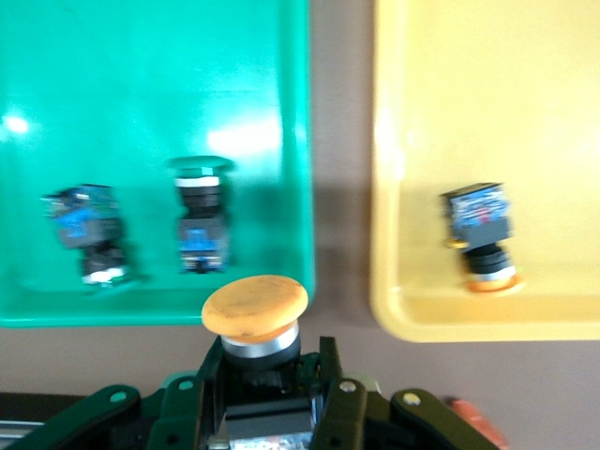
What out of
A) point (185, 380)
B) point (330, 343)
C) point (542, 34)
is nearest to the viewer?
point (185, 380)

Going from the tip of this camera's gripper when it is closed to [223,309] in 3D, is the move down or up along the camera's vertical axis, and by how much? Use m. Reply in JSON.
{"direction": "up", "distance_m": 0.030}

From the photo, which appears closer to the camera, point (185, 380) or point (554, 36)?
point (185, 380)

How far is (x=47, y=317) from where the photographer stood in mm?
267

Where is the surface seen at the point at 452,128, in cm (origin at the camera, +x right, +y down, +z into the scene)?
(11.0, -7.2, 26.6)

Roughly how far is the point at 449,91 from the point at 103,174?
263 millimetres

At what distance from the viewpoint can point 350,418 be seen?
0.318 feet

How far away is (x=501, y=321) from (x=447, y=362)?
5.7 cm

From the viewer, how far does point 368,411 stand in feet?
0.36

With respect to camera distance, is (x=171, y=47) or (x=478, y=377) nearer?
(x=171, y=47)

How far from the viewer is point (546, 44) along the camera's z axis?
25.5cm

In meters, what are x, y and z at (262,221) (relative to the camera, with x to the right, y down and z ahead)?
(-0.031, -0.004, 0.278)

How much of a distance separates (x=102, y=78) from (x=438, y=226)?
0.892 ft

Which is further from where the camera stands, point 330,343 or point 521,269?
point 521,269

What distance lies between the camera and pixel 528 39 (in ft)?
0.83

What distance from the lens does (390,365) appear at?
298mm

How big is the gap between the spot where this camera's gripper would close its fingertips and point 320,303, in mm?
128

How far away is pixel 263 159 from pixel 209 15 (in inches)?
4.20

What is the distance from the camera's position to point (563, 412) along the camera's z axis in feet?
1.00

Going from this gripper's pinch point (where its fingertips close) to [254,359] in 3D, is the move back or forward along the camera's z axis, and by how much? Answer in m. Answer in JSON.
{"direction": "back", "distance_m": 0.035}

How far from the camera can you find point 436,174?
0.891 feet

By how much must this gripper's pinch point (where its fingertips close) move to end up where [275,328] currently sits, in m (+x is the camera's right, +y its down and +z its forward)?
(0.001, -0.024, -0.037)

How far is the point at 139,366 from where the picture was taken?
298 mm

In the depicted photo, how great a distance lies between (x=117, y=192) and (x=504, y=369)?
1.120ft

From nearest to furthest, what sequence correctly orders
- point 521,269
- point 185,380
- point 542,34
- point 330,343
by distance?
point 185,380 → point 330,343 → point 542,34 → point 521,269

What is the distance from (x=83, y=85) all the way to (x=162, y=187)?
0.09 metres

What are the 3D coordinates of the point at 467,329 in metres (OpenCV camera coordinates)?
(0.123, 0.077, 0.269)
